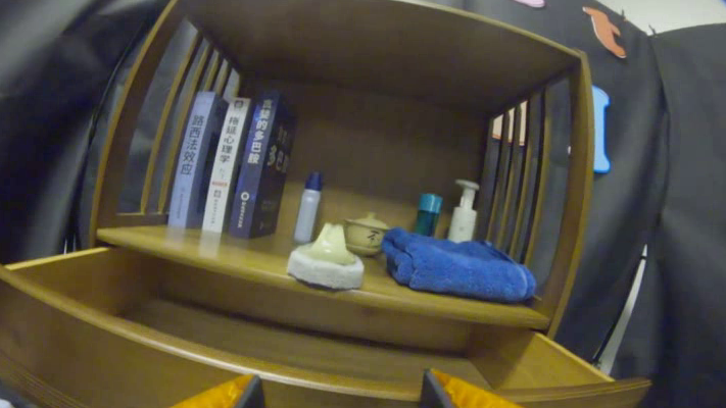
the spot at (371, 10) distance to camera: 14.7 in
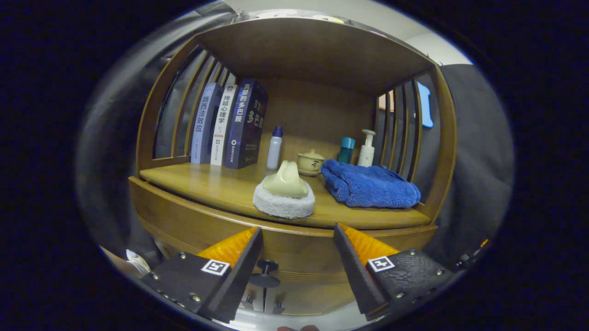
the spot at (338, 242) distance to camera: 4.9 in
